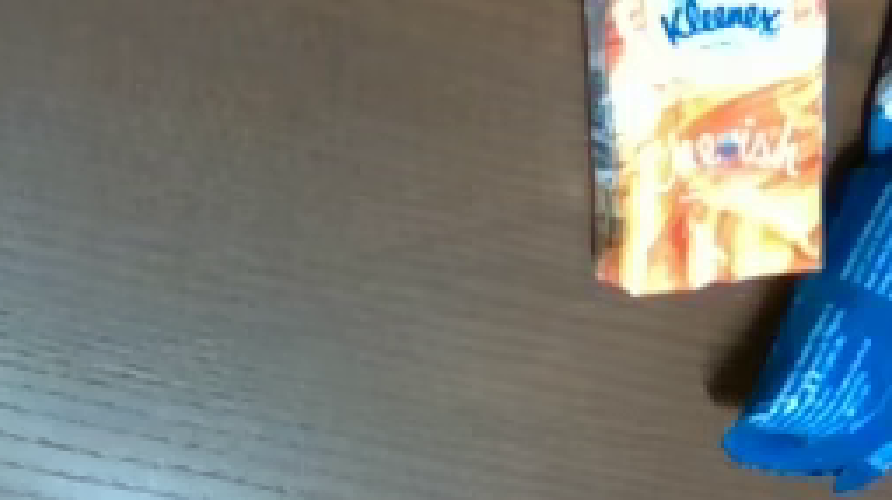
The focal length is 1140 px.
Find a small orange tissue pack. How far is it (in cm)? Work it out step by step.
Pixel: (704, 43)
Edges: (594, 137), (821, 127)
Size in the image = √((821 − 594)² + (137 − 127)²) = 227 px
True size ≈ 5.5 cm
Depth = focal length × true size / size in the image = 1140 × 5.5 / 227 = 27.6 cm
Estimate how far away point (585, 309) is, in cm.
30.2
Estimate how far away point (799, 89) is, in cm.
26.8
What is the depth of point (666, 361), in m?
0.310
